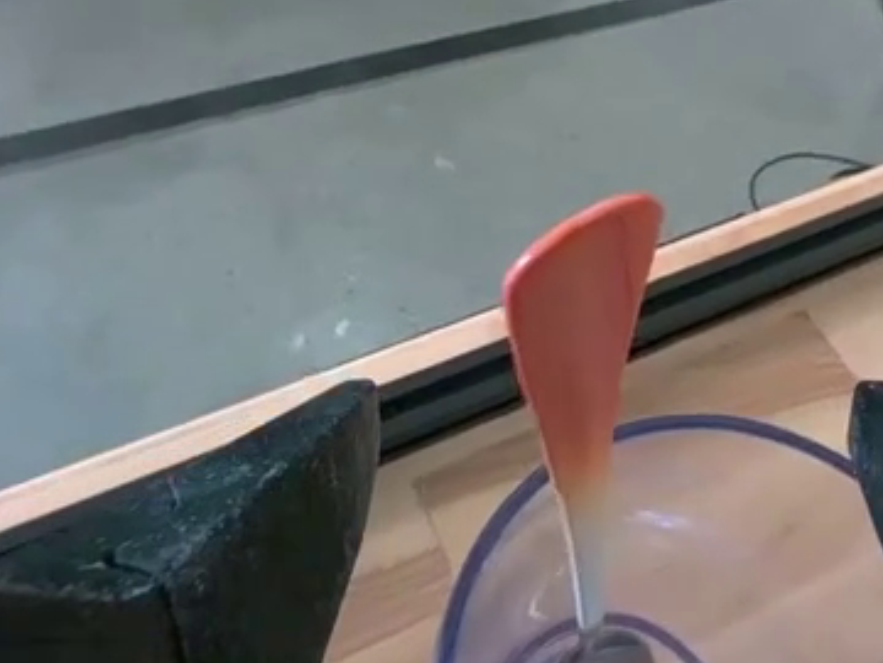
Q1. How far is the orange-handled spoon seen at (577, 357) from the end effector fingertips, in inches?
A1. 0.5

